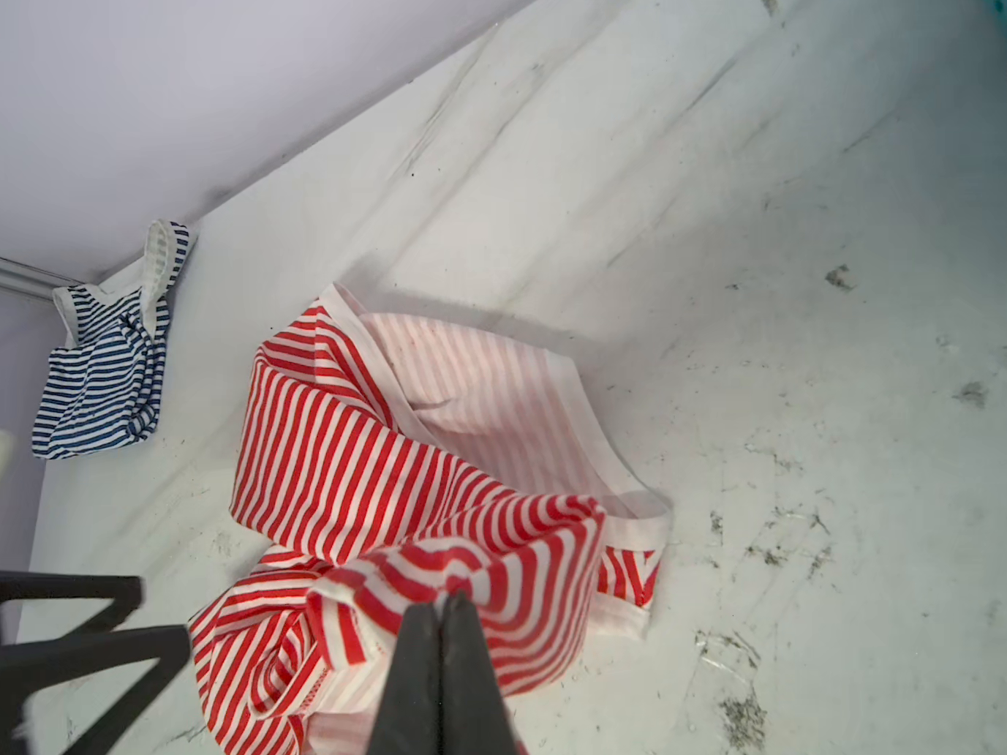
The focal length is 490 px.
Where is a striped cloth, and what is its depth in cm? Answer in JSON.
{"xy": [431, 474], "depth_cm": 25.0}
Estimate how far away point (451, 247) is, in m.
0.325
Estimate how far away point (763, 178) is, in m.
0.227
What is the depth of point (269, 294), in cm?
43.1
